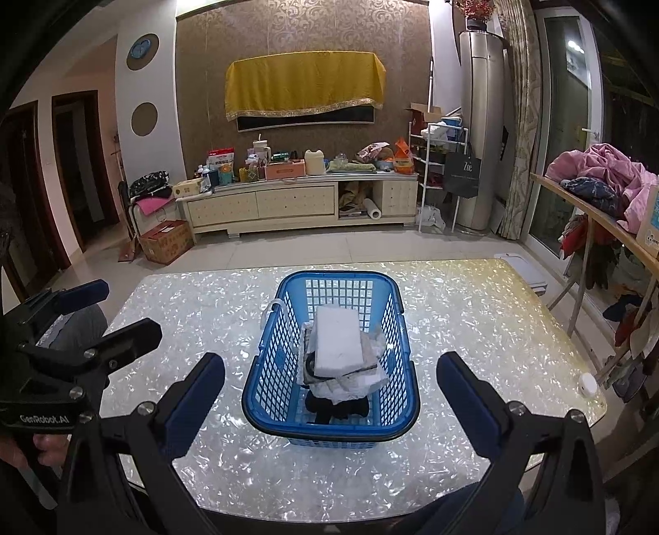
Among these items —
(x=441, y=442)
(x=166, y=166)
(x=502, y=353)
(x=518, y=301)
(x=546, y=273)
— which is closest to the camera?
(x=441, y=442)

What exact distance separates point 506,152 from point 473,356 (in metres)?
1.997

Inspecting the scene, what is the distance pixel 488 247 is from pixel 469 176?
546mm

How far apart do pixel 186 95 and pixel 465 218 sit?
2464 mm

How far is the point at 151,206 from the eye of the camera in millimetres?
1563

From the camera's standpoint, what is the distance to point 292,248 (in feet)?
5.396

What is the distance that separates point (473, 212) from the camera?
173.2 cm

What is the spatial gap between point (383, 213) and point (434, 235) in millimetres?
417

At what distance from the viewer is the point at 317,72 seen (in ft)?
4.701

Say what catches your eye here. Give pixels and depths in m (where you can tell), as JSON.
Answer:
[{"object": "shell-pattern table", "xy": [466, 322], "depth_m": 0.475}, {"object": "long low cabinet", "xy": [297, 206], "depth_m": 1.718}, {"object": "cardboard box", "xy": [167, 241], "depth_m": 1.506}, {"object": "folded white towel", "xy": [338, 338], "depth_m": 0.300}, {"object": "wooden rack", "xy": [598, 214]}, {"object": "blue plastic basket", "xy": [289, 429], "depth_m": 0.198}]

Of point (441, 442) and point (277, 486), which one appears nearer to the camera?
point (277, 486)

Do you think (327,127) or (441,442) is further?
(327,127)

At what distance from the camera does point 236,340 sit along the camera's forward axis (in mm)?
459

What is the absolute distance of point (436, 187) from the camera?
1617 mm

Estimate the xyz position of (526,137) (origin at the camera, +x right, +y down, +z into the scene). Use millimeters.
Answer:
(1447, -993, 1268)

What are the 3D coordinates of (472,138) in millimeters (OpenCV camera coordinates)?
(1053, -970, 1486)

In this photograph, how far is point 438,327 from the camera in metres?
0.471

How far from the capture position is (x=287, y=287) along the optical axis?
1.298ft
